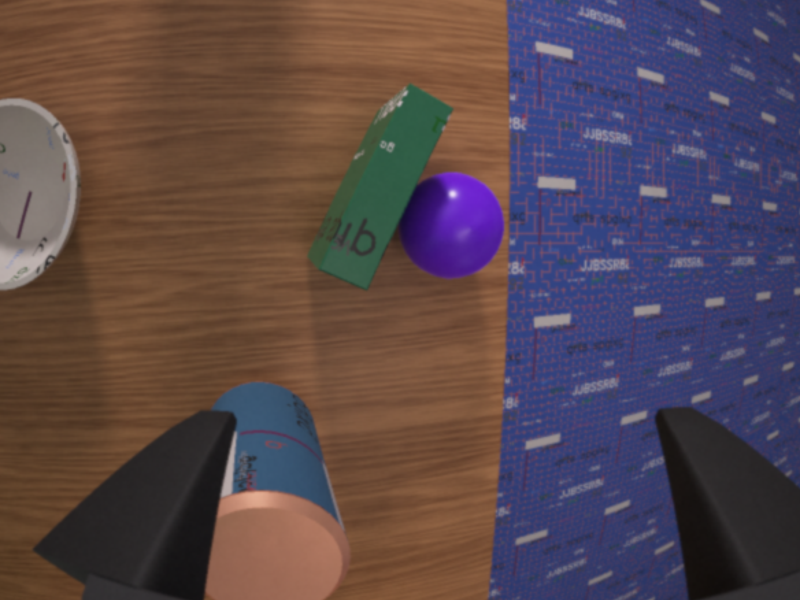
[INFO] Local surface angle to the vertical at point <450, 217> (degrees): 65
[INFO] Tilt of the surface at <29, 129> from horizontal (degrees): 54
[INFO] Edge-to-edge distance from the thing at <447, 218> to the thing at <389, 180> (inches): 0.3
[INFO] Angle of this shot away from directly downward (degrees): 19
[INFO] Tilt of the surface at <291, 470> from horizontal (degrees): 90
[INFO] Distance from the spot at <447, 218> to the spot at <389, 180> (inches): 1.5
